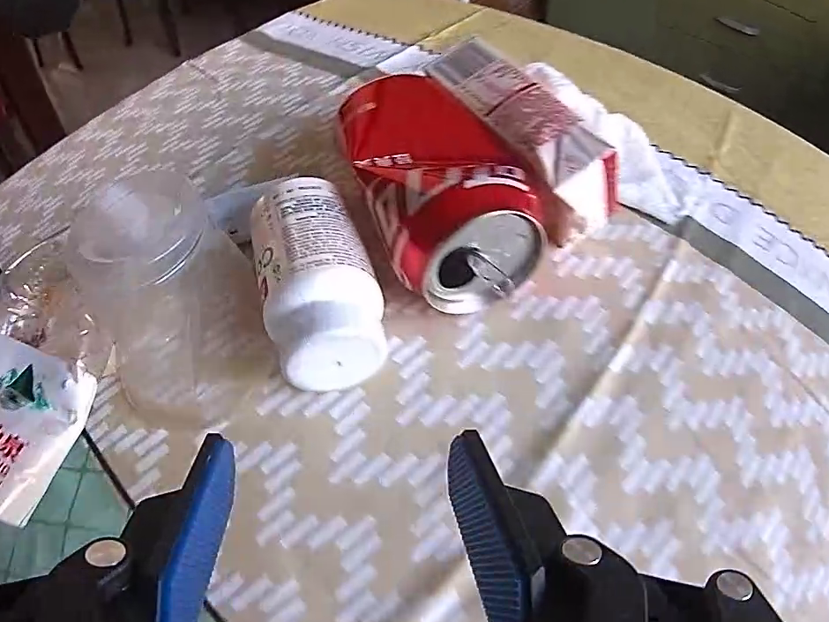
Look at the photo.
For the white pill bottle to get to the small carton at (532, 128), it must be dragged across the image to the right.
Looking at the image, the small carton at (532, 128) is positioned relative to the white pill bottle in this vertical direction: up.
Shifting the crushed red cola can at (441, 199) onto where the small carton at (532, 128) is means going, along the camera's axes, 4.9 centimetres right, 4.2 centimetres up and 2.9 centimetres forward.
